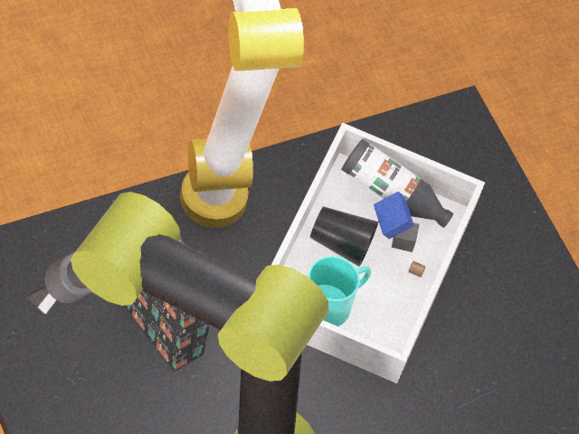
the cup near column 344, row 233 breadth ... 0.07 m
camera-to-mug near column 338, row 285 distance ... 3.57 m
the box near column 393, row 215 measured width ... 0.05 m
the block near column 406, row 239 camera depth ... 3.61 m
